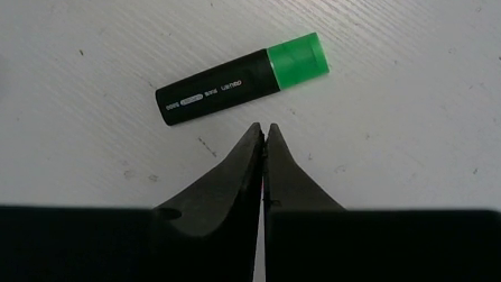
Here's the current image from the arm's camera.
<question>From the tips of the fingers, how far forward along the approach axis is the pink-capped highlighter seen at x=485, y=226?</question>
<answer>Not in view.</answer>
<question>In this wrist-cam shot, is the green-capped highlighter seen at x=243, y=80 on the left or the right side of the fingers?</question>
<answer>Left.</answer>
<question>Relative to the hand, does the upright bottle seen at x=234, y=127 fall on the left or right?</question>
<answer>Can't see any upright bottle.</answer>
